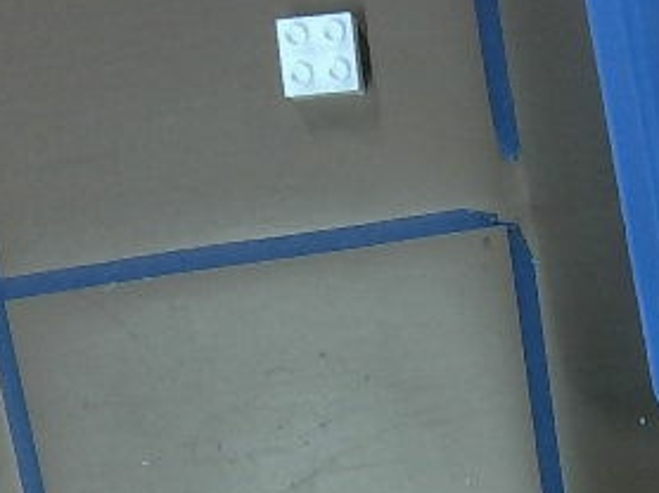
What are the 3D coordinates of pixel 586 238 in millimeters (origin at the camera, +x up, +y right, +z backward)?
(4, 115, -484)

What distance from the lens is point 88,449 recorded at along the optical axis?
20.74 inches

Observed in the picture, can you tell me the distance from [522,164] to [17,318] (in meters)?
0.241

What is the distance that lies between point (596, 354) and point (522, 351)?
0.034 m

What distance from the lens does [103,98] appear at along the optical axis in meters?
0.516

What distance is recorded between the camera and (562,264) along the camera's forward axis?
487mm

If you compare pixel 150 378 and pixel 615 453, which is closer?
pixel 615 453

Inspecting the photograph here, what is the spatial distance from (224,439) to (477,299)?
13.5 cm

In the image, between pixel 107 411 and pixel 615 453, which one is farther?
pixel 107 411

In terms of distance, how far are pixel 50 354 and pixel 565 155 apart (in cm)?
25.2

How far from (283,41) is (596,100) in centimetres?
13.8

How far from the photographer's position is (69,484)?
529 millimetres

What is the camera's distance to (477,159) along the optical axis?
1.610 feet

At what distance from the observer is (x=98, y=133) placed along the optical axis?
518 mm

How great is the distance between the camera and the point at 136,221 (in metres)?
0.517

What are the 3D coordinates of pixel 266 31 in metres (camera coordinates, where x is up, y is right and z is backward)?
(0.093, -0.026, -0.503)

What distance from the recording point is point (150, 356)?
52.0 centimetres

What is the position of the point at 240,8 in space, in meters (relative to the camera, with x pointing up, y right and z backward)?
(0.103, -0.037, -0.504)

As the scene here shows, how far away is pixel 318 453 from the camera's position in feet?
1.672

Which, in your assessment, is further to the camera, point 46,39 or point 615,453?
point 46,39

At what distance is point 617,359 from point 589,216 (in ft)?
0.216
